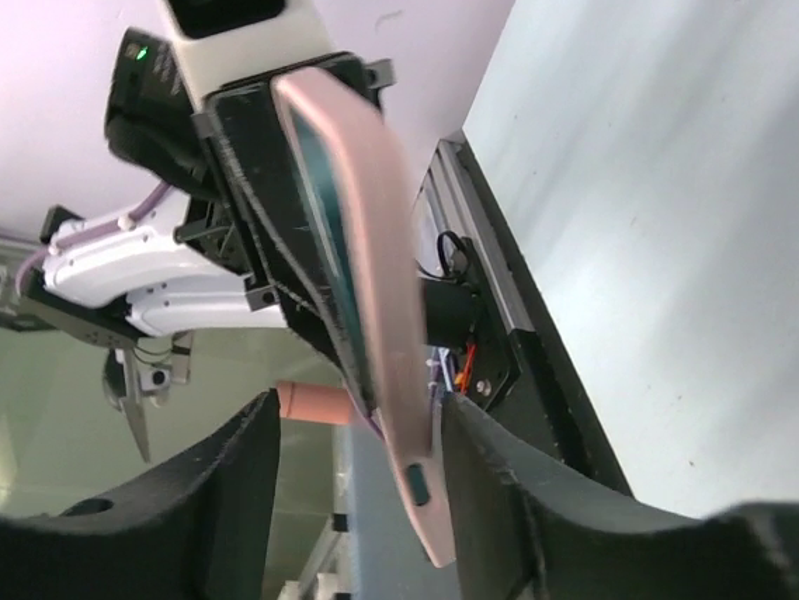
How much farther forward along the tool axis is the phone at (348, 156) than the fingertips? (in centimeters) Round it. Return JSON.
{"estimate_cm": 2}
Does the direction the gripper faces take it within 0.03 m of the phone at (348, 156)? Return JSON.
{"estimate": false}
